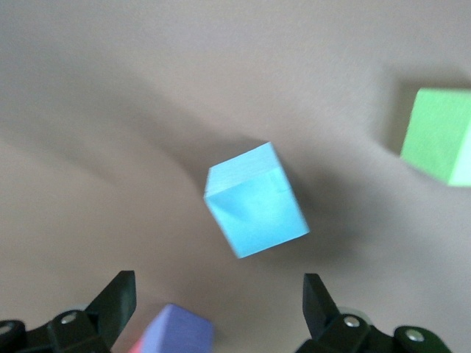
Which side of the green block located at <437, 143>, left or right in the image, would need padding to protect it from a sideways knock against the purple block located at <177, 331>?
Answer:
Left
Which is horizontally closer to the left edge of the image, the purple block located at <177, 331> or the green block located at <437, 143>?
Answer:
The purple block
